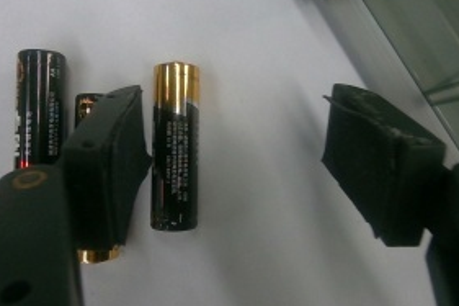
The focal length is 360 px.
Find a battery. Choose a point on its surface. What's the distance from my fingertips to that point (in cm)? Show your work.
Where the fingertips would meet: at (238, 140), depth ~ 11.2 cm
Battery: at (175, 107), depth ~ 10.3 cm
Ahead = object depth - fingertip depth = 10.3 - 11.2 = -0.9 cm
Right of the fingertips ~ -1.9 cm
Down from the fingertips ~ -1.0 cm
Total distance = sqrt(ahead**2 + right**2 + down**2) = sqrt((-0.9)**2 + (-1.9)**2 + (-1.0)**2) = 2.3 cm
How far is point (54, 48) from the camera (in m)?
0.118
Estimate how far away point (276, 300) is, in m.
0.110
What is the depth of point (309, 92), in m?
0.115
